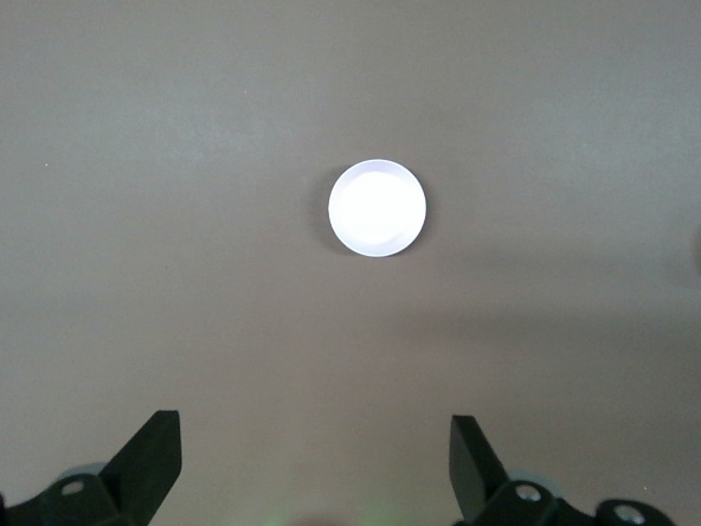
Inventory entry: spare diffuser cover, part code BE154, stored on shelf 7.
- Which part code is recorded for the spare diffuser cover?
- The part code recorded for the spare diffuser cover is BE154.
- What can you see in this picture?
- There is a bright white round object on a plain greyish surface, and two black gripper fingers at the bottom.
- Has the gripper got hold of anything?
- No, there is nothing between its fingers.
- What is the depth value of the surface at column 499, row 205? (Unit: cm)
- approximately 60.5 cm
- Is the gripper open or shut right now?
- The gripper is open, with its two jaws spread well apart.
